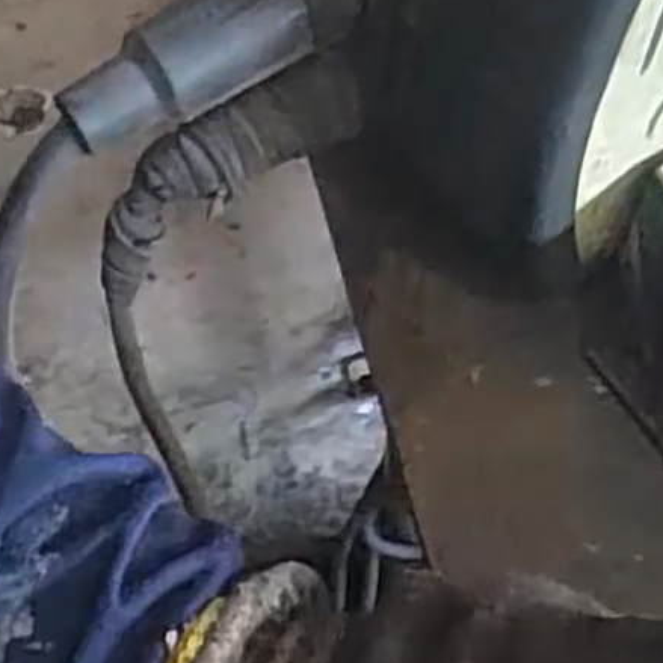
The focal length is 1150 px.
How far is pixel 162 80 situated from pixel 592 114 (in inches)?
5.17

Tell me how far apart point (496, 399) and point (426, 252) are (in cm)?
6.4

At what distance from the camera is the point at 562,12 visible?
332mm

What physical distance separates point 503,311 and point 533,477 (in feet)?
0.22

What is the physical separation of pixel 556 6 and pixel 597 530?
16.5cm

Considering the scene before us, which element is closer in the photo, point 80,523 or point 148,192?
point 80,523

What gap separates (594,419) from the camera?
1.316ft

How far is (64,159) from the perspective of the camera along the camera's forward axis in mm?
364

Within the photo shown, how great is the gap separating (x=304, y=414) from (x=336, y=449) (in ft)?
0.20

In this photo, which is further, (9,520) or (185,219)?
(185,219)

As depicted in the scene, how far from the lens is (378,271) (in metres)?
0.44

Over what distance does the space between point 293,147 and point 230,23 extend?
0.07 metres

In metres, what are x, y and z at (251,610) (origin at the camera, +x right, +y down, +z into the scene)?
(-0.020, 0.069, 0.286)

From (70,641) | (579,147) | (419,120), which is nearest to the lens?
(70,641)

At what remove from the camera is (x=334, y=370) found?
3.102 feet

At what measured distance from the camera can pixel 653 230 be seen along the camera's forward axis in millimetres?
406

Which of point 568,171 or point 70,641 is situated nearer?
point 70,641

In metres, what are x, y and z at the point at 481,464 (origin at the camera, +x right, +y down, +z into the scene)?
(0.050, 0.045, 0.391)

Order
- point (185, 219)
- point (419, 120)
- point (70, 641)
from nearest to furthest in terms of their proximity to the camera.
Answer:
point (70, 641)
point (419, 120)
point (185, 219)

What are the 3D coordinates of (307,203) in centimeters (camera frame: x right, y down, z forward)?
(-1.6, -8.4, 75.3)

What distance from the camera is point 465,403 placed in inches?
15.89

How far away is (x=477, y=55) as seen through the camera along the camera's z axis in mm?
365

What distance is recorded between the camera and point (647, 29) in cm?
32.3
